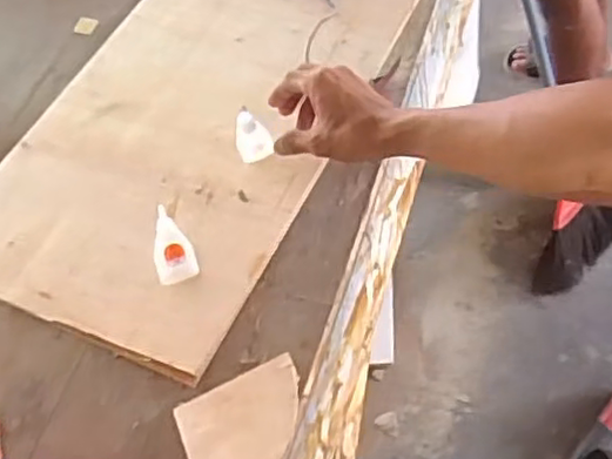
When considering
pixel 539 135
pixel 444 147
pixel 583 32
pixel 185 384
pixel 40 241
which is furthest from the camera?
pixel 583 32

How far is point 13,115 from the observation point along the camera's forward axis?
2.700 ft

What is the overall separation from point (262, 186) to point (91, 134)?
18.9 centimetres

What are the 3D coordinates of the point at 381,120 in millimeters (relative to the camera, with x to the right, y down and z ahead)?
(63, -91, 620)

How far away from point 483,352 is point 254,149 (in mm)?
837

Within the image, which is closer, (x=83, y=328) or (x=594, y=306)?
(x=83, y=328)

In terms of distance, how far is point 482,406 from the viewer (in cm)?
136.1

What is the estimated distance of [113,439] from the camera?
0.644m

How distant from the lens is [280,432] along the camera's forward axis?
2.020ft

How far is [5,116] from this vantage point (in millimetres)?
824

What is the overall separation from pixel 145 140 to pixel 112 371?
22.8cm

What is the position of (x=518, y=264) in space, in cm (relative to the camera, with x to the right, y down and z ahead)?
(42.8, 7.2, 148.6)

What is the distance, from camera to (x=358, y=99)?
0.639 m

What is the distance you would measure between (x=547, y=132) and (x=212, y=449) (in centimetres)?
34.9

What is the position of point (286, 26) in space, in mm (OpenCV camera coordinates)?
(-22, -223, 820)

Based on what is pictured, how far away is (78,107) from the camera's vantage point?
0.809 meters

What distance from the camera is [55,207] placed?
748 millimetres

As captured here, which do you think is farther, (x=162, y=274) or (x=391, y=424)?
(x=391, y=424)

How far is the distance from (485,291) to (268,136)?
854mm

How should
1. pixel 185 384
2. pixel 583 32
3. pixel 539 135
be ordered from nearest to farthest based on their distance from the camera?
pixel 539 135
pixel 185 384
pixel 583 32

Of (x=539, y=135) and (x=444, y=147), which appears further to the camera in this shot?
(x=444, y=147)

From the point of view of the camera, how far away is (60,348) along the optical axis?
2.272 feet

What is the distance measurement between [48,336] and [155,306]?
94mm
